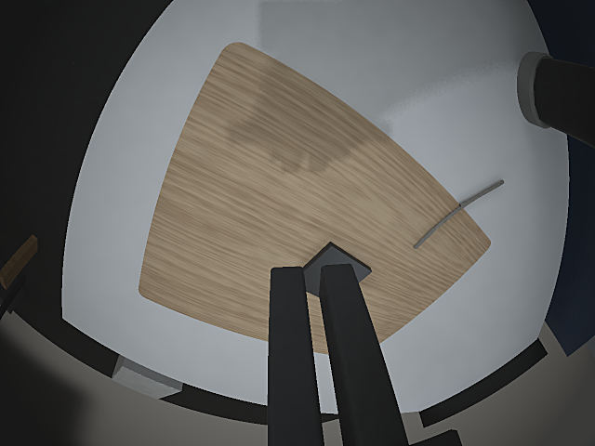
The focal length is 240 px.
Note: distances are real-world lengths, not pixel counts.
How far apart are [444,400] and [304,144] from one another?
5.774 feet

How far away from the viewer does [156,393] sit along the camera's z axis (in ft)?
3.286

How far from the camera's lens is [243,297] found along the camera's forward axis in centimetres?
27.1

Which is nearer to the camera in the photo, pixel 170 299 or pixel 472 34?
pixel 472 34

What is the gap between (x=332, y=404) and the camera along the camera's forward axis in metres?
0.602

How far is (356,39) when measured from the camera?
137 millimetres

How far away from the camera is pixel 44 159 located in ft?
2.494

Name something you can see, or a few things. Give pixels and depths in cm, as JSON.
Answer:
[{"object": "tile", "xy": [331, 257], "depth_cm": 23.6}]

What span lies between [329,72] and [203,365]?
0.497 m

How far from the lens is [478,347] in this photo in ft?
1.691

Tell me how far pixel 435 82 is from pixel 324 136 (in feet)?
0.362

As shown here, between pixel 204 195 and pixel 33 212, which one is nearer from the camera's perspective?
pixel 204 195

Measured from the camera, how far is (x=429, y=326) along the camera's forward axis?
36.4cm

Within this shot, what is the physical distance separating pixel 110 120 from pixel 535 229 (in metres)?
0.587

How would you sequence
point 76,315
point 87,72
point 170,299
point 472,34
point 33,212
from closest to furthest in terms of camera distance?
point 472,34, point 170,299, point 76,315, point 87,72, point 33,212

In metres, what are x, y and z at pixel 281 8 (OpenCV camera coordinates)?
(-0.012, -0.152, 0.122)

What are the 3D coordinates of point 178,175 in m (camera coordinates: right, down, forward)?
(-0.102, -0.041, 0.184)

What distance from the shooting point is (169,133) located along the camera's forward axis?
6.51 inches
